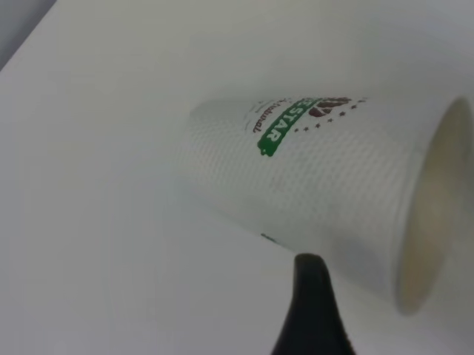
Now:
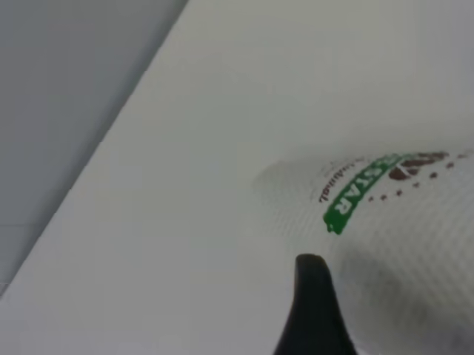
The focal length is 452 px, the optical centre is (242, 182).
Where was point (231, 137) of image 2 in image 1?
[157, 86]
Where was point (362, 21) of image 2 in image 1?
out of view
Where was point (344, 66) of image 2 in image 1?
[266, 33]
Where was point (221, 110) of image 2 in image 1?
[146, 60]
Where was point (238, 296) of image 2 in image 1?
[162, 230]
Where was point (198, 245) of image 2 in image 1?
[122, 185]
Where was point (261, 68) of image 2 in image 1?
[188, 24]
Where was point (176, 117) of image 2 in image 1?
[96, 62]
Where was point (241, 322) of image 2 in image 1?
[165, 251]
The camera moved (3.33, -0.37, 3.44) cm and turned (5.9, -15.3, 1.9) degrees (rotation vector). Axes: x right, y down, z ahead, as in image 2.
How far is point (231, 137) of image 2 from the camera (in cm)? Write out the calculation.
In image 1: (157, 86)
Lens distortion: small
Without the rotation = (157, 86) rotated by (-5.9, 15.3, -1.9) degrees = (277, 136)
Parallax in x = 277 - 231 = 46 px
Pixels from centre = 277 - 242 = 35 px
Depth = (focal length × move right - pixels from centre × move ahead) / parallax = (452 × 3.33 - 35 × 3.44) / 46 = (1505.16 - 120.4) / 46 = 1384.76 / 46 = 30.1 cm
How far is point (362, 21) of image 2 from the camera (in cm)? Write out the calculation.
In image 1: out of view, so can't triangulate
Estimated depth ≈ 23.7 cm
